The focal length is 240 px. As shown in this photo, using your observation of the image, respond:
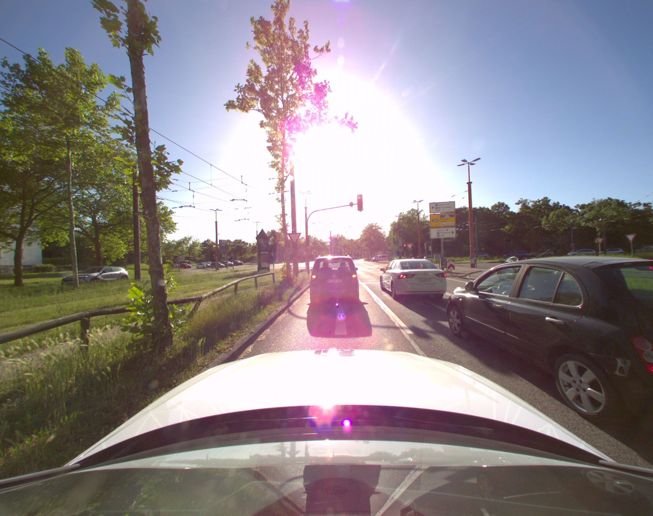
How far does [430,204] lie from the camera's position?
2225 centimetres

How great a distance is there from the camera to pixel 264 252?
30.3 m

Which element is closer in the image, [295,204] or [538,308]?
[538,308]

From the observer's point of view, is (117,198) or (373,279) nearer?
(373,279)

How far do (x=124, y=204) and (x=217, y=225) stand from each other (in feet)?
86.2

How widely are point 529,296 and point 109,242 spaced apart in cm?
3734

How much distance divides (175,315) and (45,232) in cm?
3919

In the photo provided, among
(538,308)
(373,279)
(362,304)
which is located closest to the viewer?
(538,308)

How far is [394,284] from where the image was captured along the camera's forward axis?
28.6 feet

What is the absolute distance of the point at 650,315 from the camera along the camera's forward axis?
2.10 metres

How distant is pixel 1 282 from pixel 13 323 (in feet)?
99.5

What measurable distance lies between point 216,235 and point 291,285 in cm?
4519

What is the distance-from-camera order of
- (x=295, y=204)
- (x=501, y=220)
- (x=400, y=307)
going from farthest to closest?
1. (x=501, y=220)
2. (x=295, y=204)
3. (x=400, y=307)

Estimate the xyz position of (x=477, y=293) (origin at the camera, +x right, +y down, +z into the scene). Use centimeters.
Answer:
(244, 61, 406)

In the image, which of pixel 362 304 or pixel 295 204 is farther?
pixel 295 204

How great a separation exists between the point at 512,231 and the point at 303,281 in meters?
79.5

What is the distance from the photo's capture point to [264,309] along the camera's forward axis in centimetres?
658

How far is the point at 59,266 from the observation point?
38332 mm

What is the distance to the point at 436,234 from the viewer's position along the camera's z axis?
22203mm

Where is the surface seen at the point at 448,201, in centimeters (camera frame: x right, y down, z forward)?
(1058, -488, 2194)

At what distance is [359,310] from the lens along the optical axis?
7068mm

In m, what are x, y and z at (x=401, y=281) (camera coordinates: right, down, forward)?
(2.41, 0.83, 8.33)

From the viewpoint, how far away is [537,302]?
291 centimetres
